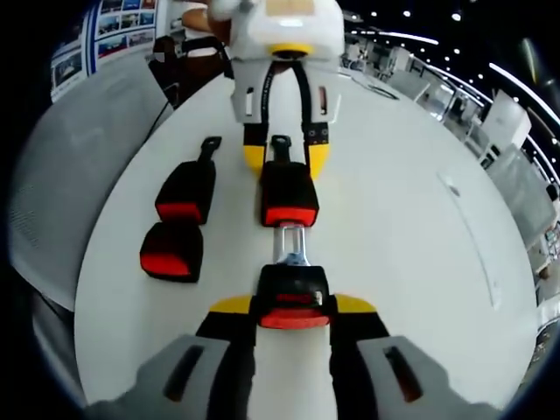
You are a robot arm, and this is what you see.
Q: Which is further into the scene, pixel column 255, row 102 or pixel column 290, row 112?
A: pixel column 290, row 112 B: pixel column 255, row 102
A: A
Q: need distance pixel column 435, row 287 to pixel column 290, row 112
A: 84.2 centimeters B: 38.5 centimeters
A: B
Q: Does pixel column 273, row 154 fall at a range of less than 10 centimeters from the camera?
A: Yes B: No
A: B
